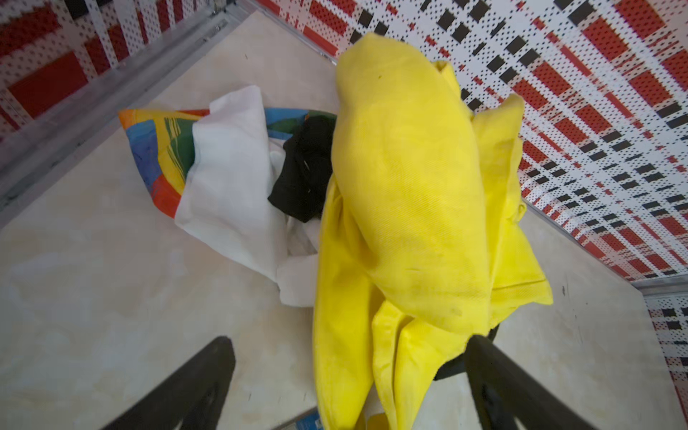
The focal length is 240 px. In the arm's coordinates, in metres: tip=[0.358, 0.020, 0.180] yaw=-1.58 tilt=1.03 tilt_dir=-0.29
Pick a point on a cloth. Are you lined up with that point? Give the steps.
Cloth: pixel (159, 149)
Where the gripper would land if lowered straight down: (269, 355)
Error right in the image ≈ -0.123 m
Error up in the image ≈ 0.147 m
Image right, in the arm's axes = (cos(yaw), sin(yaw)) = (cos(-1.58), sin(-1.58)) = (-0.009, -1.000)
Image up, in the arm's axes = (-sin(yaw), cos(yaw)) = (1.000, -0.009)
Move = error right * image right + error up * image up = -0.123 * (-0.009, -1.000) + 0.147 * (1.000, -0.009) = (0.148, 0.122) m
Goal = tip + move = (0.358, 0.020) + (0.148, 0.122) = (0.506, 0.142) m
Distance to move = sqrt(0.148^2 + 0.122^2) = 0.192 m
Lined up (within 0.02 m)? 0.192 >= 0.02, so no
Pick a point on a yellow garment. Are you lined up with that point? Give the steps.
Yellow garment: pixel (409, 186)
Where the gripper would land if lowered straight down: (269, 355)
Error right in the image ≈ 0.054 m
Error up in the image ≈ 0.094 m
Image right, in the arm's axes = (cos(yaw), sin(yaw)) = (cos(-1.58), sin(-1.58)) = (-0.009, -1.000)
Image up, in the arm's axes = (-sin(yaw), cos(yaw)) = (1.000, -0.009)
Move = error right * image right + error up * image up = 0.054 * (-0.009, -1.000) + 0.094 * (1.000, -0.009) = (0.094, -0.055) m
Goal = tip + move = (0.358, 0.020) + (0.094, -0.055) = (0.452, -0.035) m
Distance to move = sqrt(0.094^2 + (-0.055)^2) = 0.109 m
Lined up (within 0.02 m)? 0.109 >= 0.02, so no
